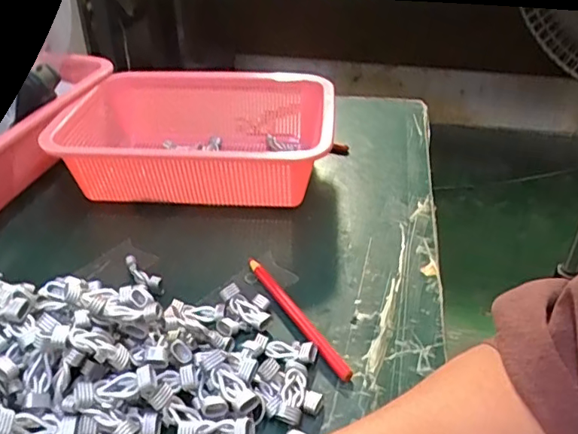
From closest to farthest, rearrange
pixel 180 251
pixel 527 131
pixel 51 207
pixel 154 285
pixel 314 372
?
pixel 314 372, pixel 154 285, pixel 180 251, pixel 51 207, pixel 527 131

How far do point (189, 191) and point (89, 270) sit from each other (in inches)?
4.52

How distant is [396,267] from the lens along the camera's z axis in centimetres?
45.5

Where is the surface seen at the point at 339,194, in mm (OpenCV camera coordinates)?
(50, -22, 546)

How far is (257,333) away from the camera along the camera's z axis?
38.9cm

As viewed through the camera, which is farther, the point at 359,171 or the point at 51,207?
the point at 359,171

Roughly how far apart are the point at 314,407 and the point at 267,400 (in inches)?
1.17

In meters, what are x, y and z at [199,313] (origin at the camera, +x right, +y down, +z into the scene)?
(-0.067, 0.073, 0.414)

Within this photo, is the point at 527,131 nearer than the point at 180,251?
No

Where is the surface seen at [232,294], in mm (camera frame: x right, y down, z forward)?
(-42, 58, 412)

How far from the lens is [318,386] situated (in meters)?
0.36

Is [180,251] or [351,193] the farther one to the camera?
[351,193]

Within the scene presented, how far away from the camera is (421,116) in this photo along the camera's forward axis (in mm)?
665

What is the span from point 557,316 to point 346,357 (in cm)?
14.2

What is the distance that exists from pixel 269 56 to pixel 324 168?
146.3cm

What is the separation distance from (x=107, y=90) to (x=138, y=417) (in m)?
0.39

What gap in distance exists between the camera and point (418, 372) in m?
0.37

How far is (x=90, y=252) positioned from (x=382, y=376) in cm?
27.2

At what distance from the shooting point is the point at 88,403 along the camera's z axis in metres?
0.31

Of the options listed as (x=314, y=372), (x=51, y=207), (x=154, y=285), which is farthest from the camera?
(x=51, y=207)

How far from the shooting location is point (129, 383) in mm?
323

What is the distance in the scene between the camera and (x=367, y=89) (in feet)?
6.36

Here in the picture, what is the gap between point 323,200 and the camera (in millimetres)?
538
